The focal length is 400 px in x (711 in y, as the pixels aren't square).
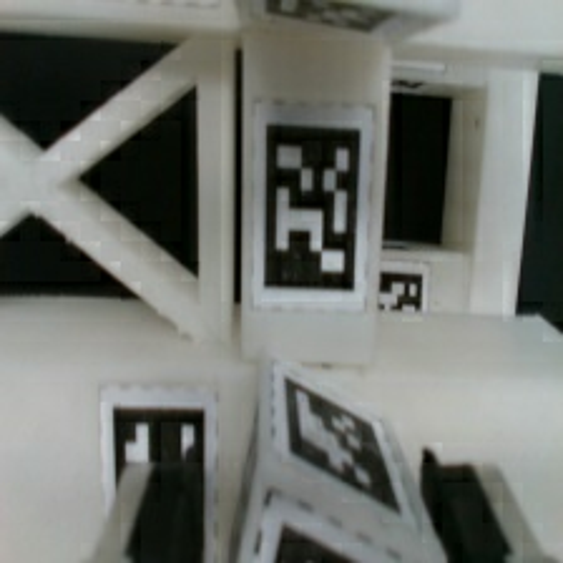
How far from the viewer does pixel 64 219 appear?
93 millimetres

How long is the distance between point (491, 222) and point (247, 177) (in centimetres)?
12.2

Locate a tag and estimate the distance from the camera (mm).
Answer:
(310, 202), 87 mm

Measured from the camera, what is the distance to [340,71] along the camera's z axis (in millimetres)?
83

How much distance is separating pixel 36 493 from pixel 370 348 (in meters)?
0.079

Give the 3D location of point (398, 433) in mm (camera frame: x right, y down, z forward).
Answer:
(27, 21, 94)

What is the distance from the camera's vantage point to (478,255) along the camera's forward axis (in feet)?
0.545

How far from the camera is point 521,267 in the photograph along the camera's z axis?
192mm

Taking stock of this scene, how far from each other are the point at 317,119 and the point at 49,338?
6.9 cm

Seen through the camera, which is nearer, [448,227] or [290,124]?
[290,124]

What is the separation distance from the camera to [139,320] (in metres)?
0.105

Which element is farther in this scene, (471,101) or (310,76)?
(471,101)

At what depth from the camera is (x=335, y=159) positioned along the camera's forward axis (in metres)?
0.086

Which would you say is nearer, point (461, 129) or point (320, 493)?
point (320, 493)

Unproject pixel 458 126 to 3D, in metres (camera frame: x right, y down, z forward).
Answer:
(0.078, -0.038, 0.180)

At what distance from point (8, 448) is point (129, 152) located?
96 mm

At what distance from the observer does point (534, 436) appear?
0.314 feet

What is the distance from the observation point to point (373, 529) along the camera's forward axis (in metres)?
0.064
